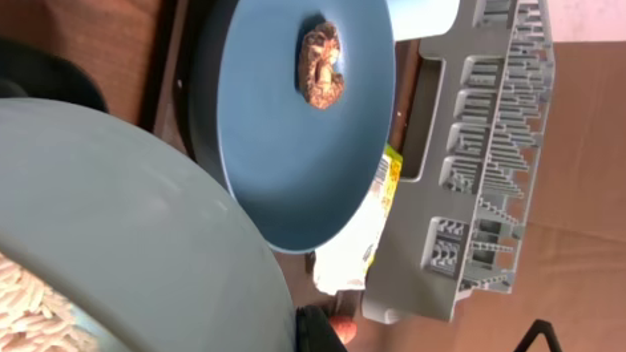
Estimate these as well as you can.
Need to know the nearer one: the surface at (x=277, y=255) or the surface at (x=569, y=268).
surface at (x=277, y=255)
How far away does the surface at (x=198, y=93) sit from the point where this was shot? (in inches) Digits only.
8.4
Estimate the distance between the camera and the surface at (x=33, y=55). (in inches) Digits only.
5.4
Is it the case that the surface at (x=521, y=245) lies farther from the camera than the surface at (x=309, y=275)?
yes
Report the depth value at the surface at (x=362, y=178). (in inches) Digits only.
14.0
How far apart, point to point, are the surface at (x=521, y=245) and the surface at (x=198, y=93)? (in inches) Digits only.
33.5
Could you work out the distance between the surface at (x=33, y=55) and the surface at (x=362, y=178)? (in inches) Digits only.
10.2
